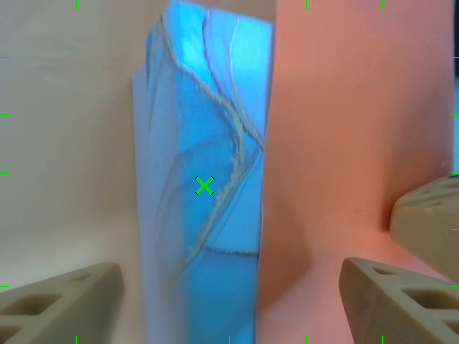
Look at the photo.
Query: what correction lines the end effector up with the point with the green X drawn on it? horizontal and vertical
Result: Left by 0.7 cm / up by 3.4 cm
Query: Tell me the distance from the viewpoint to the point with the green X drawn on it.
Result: About 7.8 cm
